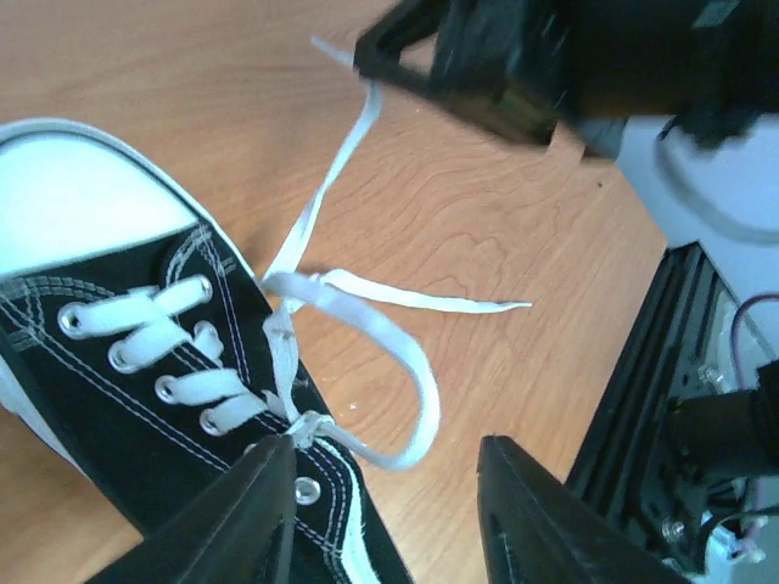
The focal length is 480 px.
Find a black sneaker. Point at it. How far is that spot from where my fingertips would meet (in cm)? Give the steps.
Where the fingertips would meet: at (388, 465), depth ≈ 9.5 cm
Black sneaker: at (139, 329), depth ≈ 14.2 cm
Ahead = object depth − fingertip depth = 14.2 − 9.5 = 4.7 cm
Right of the fingertips ≈ -7.4 cm
Down from the fingertips ≈ -2.4 cm
Straight-line distance = √(ahead² + right² + down²) = √(4.7² + (-7.4)² + (-2.4)²) = 9.1 cm
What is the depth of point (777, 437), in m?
0.318
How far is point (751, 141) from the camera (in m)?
0.518
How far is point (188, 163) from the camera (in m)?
0.223
